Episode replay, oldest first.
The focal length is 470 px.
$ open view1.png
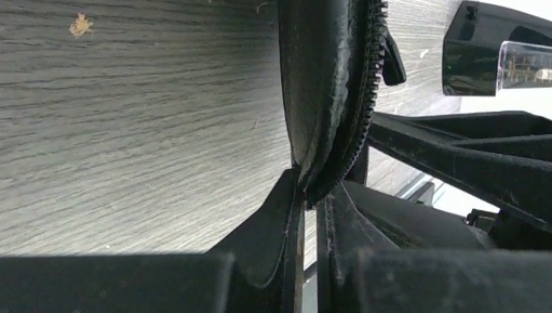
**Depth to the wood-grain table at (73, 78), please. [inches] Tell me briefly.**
5.8 inches from the camera.

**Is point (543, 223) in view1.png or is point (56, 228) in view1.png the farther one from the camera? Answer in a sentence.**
Point (56, 228) in view1.png is the more distant one.

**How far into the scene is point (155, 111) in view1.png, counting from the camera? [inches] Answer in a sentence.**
That's 7.1 inches.

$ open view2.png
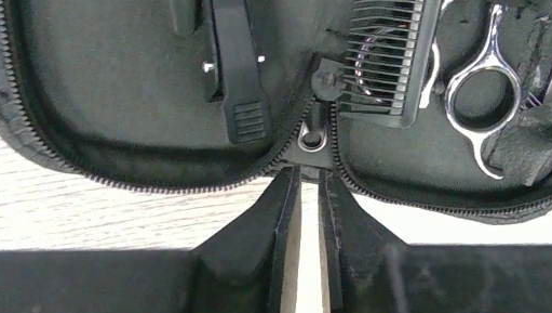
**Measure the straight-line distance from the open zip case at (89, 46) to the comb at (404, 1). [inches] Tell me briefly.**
About 3.9 inches, straight-line.

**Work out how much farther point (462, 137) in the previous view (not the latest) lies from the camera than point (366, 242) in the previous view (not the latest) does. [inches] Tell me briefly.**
About 3.2 inches.

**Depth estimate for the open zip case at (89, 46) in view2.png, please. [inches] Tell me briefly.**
Approximately 5.9 inches.

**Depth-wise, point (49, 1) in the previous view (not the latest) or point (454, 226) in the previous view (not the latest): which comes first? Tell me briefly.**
point (49, 1) in the previous view (not the latest)

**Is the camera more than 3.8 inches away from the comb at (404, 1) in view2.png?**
Yes

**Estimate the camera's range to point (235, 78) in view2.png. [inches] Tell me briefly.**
5.3 inches, roughly.

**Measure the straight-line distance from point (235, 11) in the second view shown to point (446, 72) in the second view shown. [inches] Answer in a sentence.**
My estimate is 2.7 inches.

